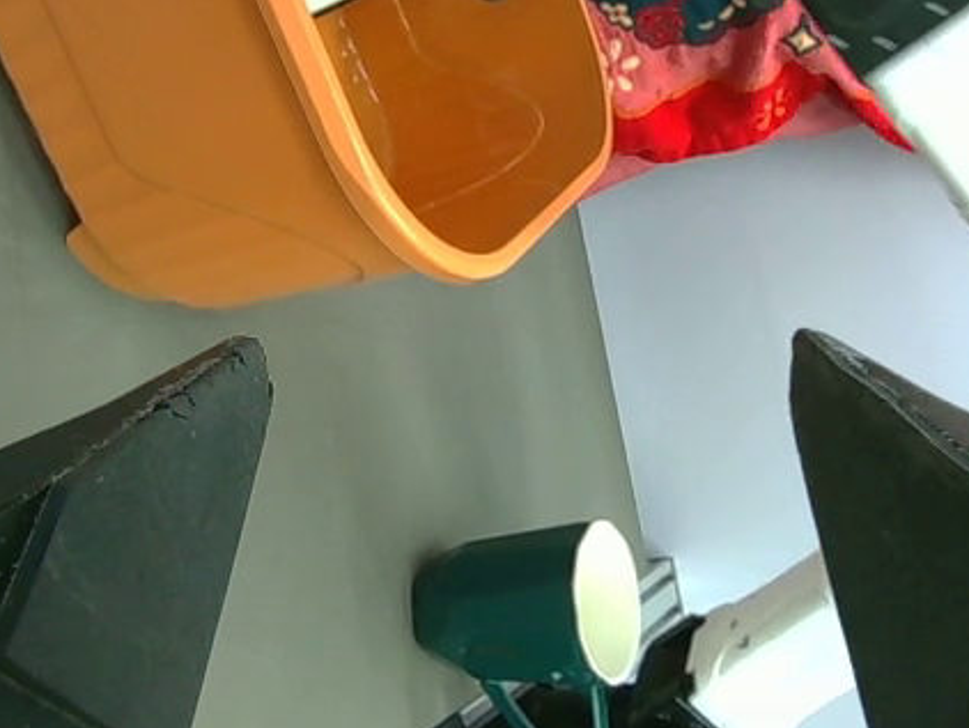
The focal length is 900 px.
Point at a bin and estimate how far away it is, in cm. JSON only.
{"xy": [249, 150], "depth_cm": 29.3}
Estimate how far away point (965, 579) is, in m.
0.088
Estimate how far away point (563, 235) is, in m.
0.847
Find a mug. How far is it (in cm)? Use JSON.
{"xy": [536, 605], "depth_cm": 46.6}
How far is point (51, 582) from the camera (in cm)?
8.3
